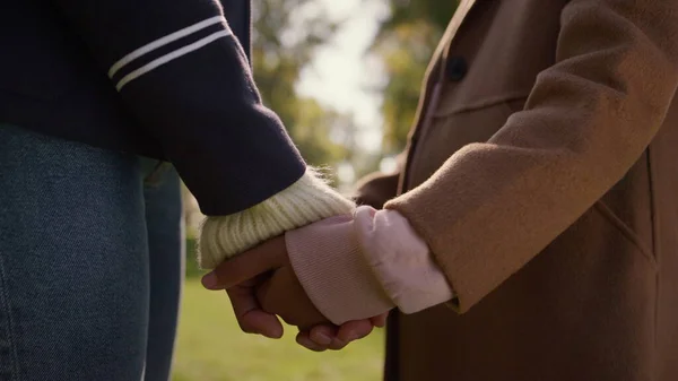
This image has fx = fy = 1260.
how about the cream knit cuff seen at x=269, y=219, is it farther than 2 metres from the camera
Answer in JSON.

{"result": false}

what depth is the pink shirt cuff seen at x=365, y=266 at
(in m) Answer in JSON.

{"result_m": 0.963}

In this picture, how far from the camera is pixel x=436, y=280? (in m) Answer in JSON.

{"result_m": 0.931}

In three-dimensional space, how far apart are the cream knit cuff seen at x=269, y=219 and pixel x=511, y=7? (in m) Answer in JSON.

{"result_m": 0.319}

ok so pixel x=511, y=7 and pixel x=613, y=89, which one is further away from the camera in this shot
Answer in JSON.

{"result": "pixel x=511, y=7"}

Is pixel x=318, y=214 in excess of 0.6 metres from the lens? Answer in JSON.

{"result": true}

